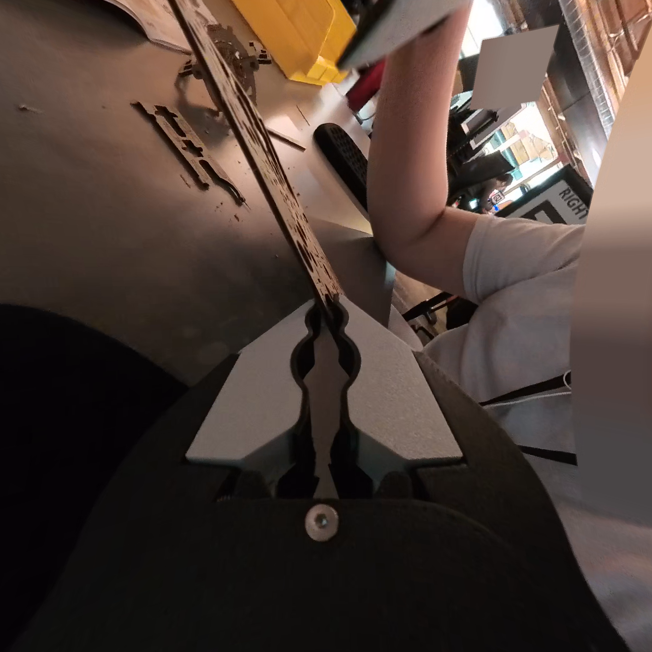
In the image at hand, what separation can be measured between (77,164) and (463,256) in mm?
362

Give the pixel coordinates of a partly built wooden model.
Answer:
(226, 57)

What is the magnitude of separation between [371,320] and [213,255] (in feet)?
0.42

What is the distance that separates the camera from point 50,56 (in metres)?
0.16

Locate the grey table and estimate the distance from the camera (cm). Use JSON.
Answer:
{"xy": [83, 205], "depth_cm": 14.2}

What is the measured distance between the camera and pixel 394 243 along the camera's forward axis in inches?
14.84

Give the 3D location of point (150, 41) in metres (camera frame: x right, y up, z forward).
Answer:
(-0.143, 0.234, 0.235)

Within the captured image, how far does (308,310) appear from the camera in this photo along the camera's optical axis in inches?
4.69

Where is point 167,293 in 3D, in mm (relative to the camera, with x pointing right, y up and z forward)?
(-85, 17, 155)

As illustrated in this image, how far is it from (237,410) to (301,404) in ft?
0.06

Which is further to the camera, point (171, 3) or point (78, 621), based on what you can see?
point (171, 3)

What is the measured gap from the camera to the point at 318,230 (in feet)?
1.02

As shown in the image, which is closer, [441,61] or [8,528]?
[8,528]

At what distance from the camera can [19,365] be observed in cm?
9.3

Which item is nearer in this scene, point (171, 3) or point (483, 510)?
point (483, 510)

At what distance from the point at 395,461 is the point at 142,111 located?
10.34 inches

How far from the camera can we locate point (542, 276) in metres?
0.31

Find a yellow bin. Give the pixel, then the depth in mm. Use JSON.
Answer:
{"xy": [299, 25], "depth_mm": 395}

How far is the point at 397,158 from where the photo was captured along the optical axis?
284mm

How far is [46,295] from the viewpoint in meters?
0.12

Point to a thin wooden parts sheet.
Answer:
(262, 139)
